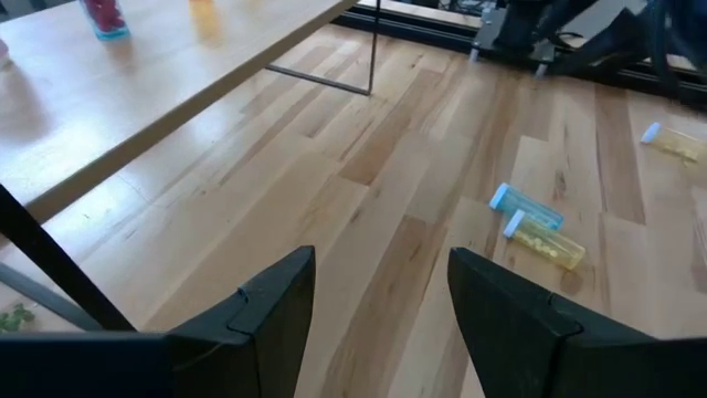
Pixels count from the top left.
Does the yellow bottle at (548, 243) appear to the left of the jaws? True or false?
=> False
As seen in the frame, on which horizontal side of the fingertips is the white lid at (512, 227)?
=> Right
